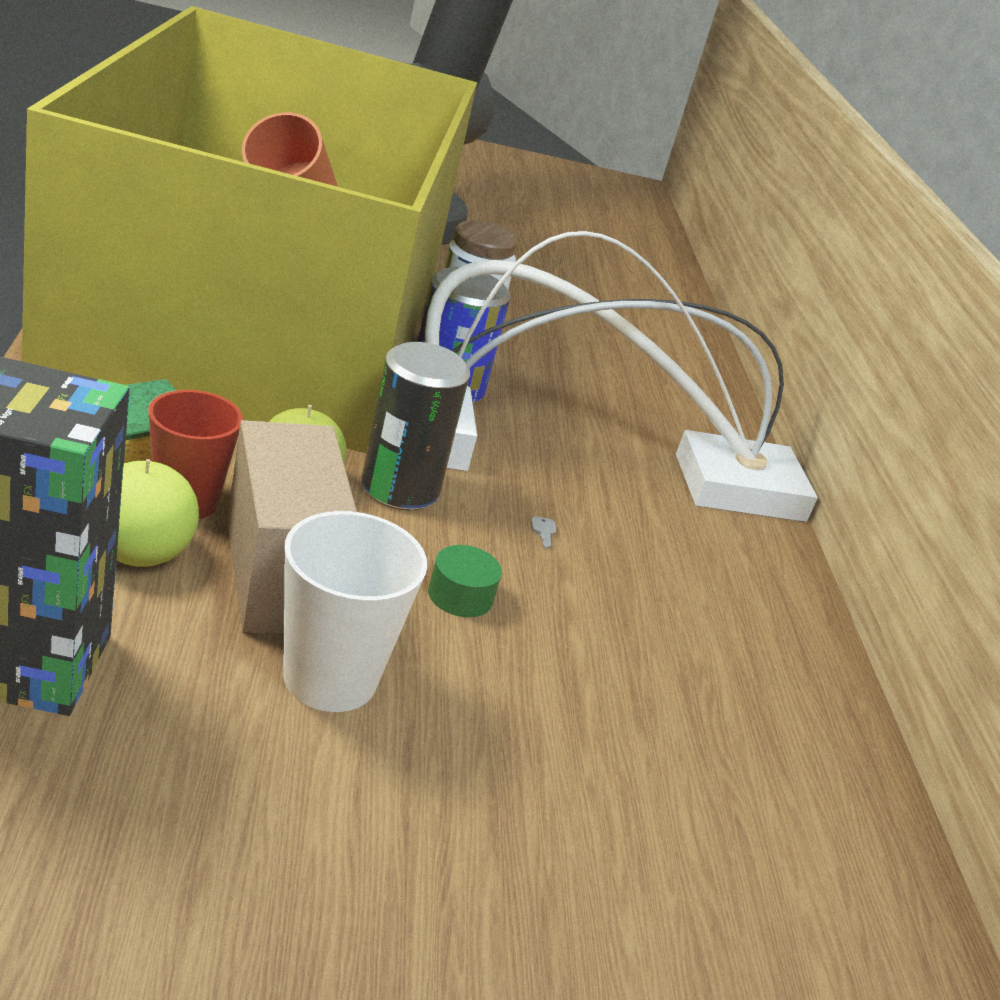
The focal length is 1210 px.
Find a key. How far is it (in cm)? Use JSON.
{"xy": [544, 530], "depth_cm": 99.4}
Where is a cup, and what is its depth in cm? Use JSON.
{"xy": [195, 452], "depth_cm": 85.9}
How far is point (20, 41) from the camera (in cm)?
429.2
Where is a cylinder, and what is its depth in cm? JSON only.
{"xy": [464, 581], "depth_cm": 87.1}
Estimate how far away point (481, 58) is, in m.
1.346
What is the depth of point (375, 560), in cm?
78.8
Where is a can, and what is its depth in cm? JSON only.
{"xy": [414, 425], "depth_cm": 92.9}
